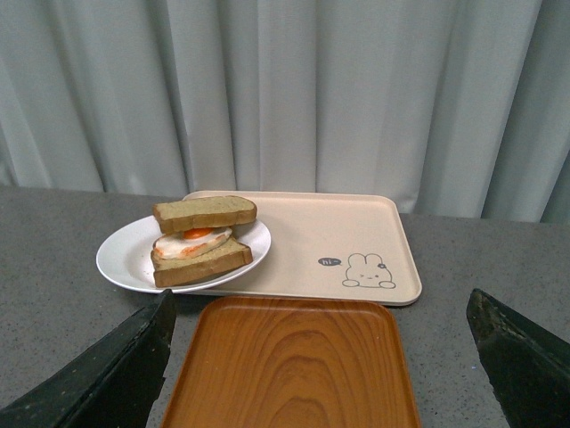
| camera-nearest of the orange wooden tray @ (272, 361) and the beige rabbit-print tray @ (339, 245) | the orange wooden tray |
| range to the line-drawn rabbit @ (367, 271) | 483 millimeters |
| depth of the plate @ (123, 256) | 480 millimeters |
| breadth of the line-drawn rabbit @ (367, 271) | 58 millimeters |
